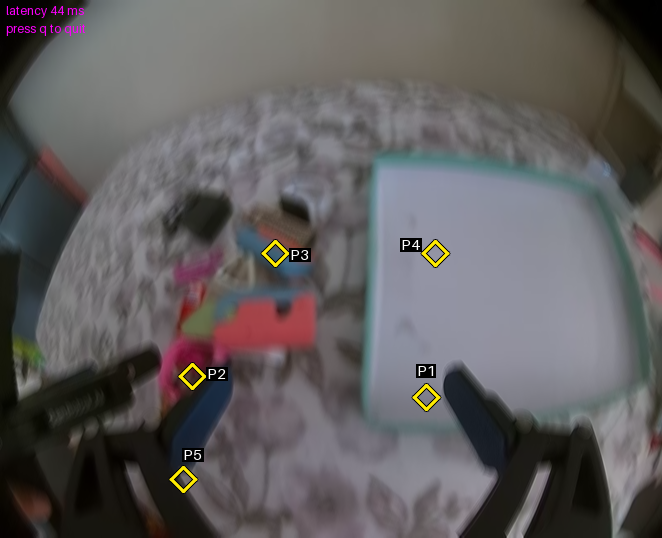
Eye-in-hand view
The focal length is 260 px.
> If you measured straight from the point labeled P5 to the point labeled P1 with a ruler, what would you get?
It comes to 22.7 cm.
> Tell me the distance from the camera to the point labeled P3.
Approximately 18.7 cm.
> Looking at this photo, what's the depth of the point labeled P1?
Around 15.9 cm.
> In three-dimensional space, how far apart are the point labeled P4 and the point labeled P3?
Just about 12.8 cm.
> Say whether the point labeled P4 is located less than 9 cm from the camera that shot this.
No.
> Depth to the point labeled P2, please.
Roughly 16.2 cm.
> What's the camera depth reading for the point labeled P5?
Approximately 15.6 cm.
